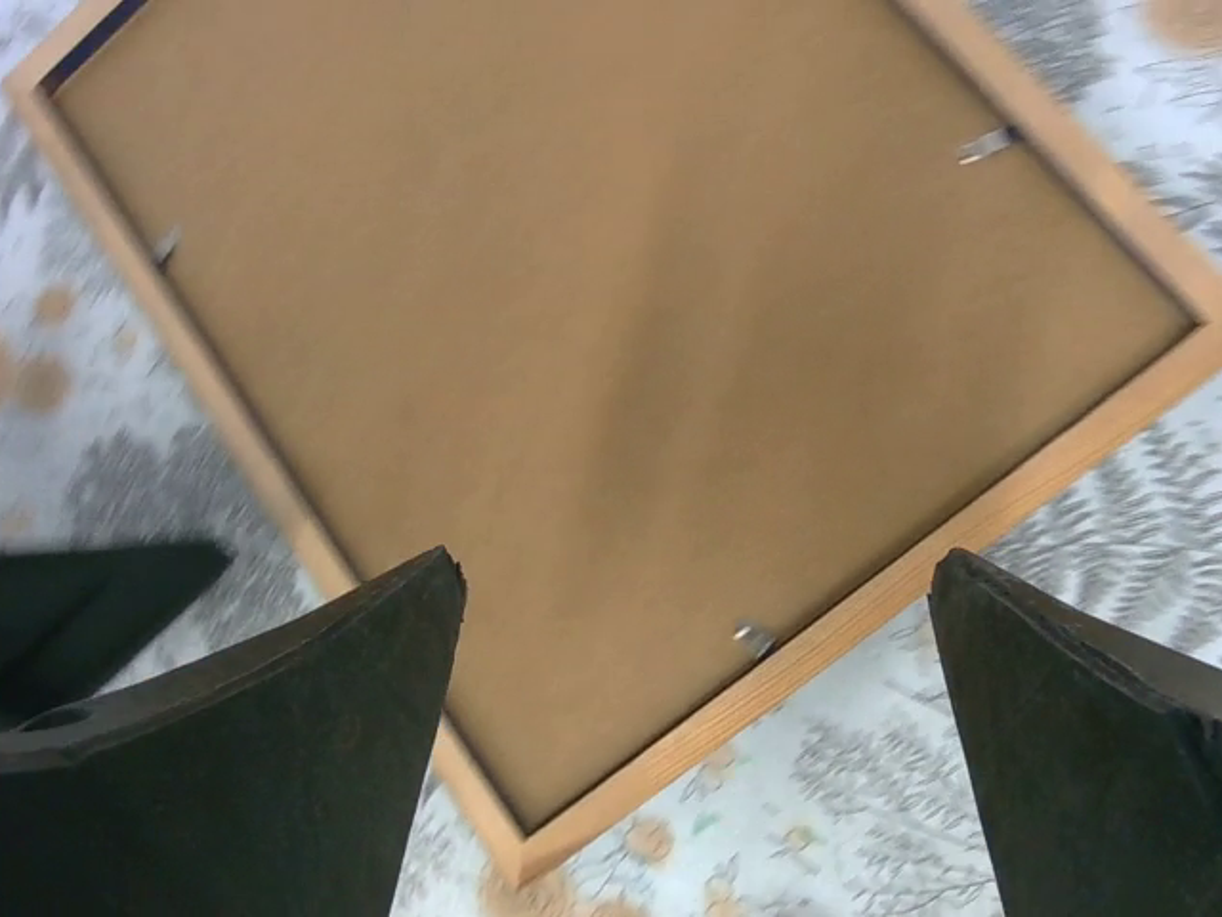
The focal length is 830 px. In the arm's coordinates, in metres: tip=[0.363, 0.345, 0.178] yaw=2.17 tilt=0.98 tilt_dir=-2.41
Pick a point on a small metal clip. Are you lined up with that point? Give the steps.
Small metal clip: pixel (995, 142)
Spot straight below the gripper: (788, 556)
Gap right in the image ~ 0.082 m
Gap up in the image ~ 0.154 m
Image right, in the arm's axes = (cos(yaw), sin(yaw)) = (cos(2.17), sin(2.17)) = (-0.564, 0.826)
Image up, in the arm's axes = (-sin(yaw), cos(yaw)) = (-0.826, -0.564)
Move = gap right * image right + gap up * image up = 0.082 * (-0.564, 0.826) + 0.154 * (-0.826, -0.564) = (-0.173, -0.019) m
Goal = tip + move = (0.363, 0.345) + (-0.173, -0.019) = (0.190, 0.326) m
Distance to move = sqrt((-0.173)**2 + (-0.019)**2) = 0.174 m
Lined up (within 0.02 m)? 0.174 >= 0.02, so no
